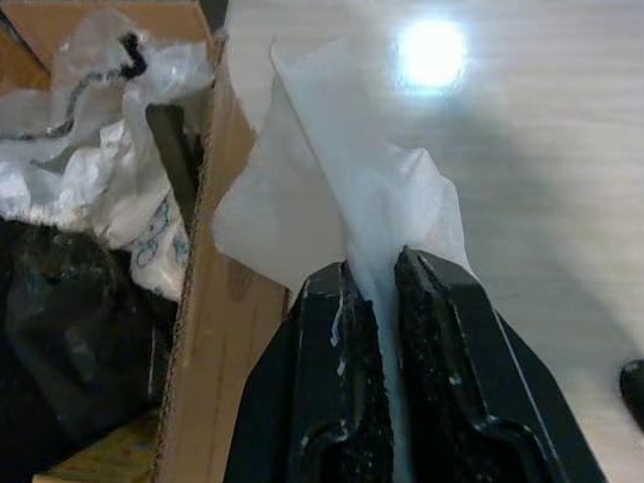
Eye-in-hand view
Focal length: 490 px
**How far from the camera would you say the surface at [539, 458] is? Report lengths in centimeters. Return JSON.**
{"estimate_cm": 5.6}

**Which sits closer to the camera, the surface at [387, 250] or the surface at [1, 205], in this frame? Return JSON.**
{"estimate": "surface at [387, 250]"}

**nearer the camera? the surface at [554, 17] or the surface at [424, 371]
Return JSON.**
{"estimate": "surface at [424, 371]"}

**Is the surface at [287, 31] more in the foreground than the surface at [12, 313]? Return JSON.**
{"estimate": false}

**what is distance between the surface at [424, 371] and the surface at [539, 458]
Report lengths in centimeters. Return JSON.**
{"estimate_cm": 1.8}

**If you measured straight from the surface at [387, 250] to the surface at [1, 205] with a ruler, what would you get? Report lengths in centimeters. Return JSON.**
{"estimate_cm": 33.9}

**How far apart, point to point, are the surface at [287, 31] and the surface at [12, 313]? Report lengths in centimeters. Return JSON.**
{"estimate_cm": 66.4}

